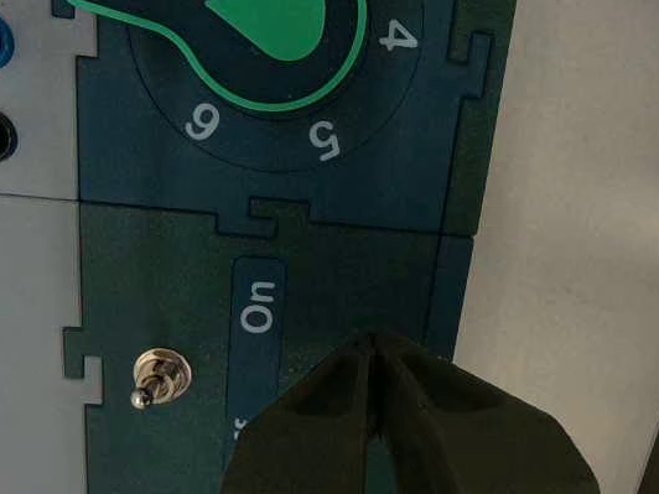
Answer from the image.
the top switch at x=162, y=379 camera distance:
154 millimetres.
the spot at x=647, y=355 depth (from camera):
262 millimetres.
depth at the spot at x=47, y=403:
162 millimetres.
